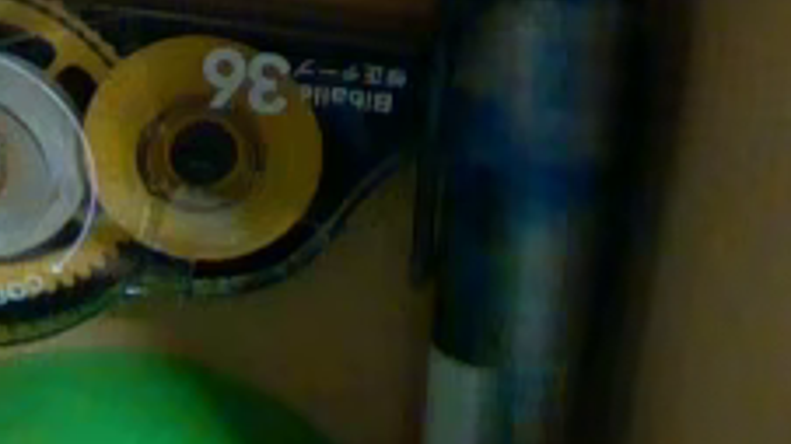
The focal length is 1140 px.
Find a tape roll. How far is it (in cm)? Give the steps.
Position in the image: (197, 120)
Edges: (92, 148), (320, 148)
Span in pixels = 320 - 92 = 228 px
Actual span ~ 2.8 cm
Depth = focal length * actual span / span in pixels = 1140 * 2.8 / 228 = 14.0 cm
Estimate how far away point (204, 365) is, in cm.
16.2
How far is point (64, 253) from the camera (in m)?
0.148
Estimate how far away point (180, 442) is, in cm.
14.2
